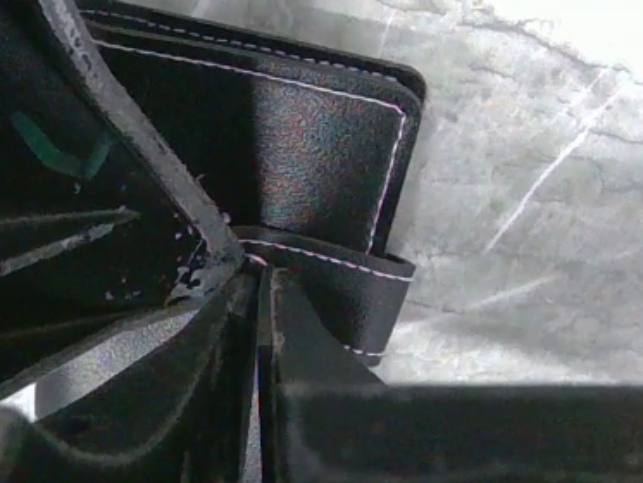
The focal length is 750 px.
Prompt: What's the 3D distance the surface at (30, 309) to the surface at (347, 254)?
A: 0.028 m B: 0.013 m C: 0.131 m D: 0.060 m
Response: D: 0.060 m

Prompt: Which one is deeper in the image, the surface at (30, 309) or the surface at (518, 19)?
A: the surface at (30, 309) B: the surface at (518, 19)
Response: B: the surface at (518, 19)

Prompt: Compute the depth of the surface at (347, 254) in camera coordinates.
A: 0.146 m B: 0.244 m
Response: A: 0.146 m

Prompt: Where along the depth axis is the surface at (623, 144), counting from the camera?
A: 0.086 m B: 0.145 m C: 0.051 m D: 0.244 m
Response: B: 0.145 m

